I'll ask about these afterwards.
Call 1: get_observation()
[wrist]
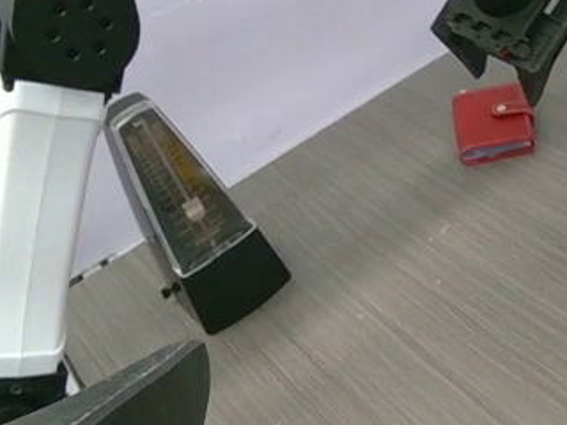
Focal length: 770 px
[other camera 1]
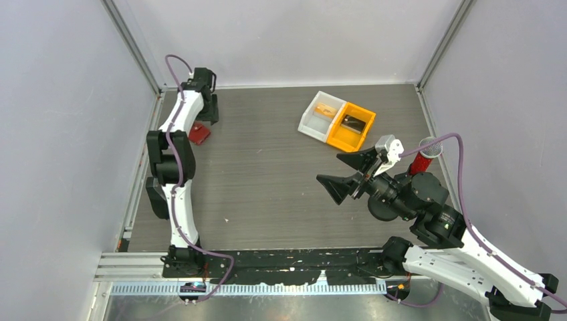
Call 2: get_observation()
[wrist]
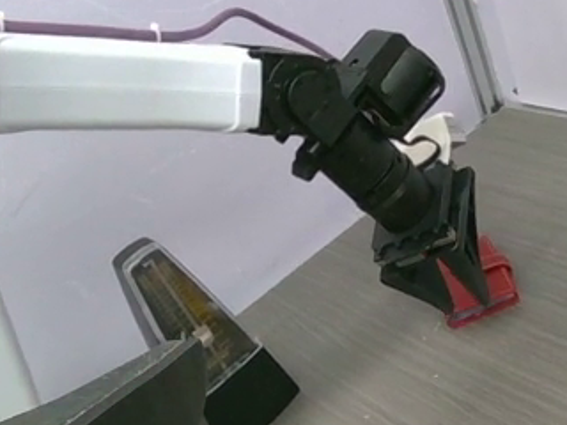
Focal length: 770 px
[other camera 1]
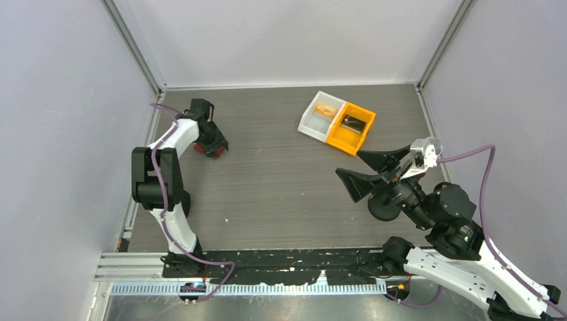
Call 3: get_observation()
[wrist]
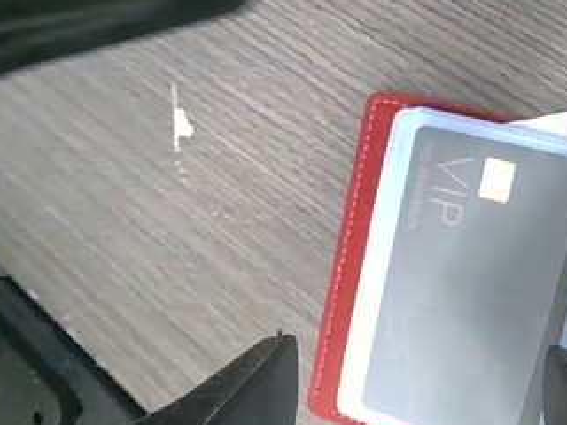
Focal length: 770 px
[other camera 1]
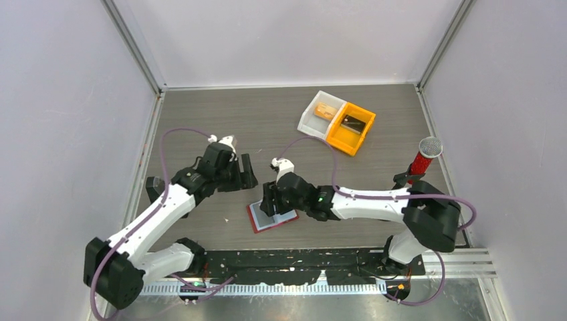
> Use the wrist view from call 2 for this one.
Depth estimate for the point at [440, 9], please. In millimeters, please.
1047
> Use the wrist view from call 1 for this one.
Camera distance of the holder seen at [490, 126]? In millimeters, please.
751
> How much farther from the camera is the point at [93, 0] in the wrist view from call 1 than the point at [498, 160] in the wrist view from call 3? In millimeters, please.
227
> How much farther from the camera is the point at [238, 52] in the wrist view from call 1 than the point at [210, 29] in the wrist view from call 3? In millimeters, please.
607
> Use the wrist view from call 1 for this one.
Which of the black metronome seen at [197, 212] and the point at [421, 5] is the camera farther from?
point at [421, 5]
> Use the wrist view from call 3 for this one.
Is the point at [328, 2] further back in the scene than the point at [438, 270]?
yes
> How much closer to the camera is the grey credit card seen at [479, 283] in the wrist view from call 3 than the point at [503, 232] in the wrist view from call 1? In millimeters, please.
457
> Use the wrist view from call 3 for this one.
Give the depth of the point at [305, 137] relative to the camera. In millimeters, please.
251
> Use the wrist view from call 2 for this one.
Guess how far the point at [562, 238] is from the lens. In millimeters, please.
763
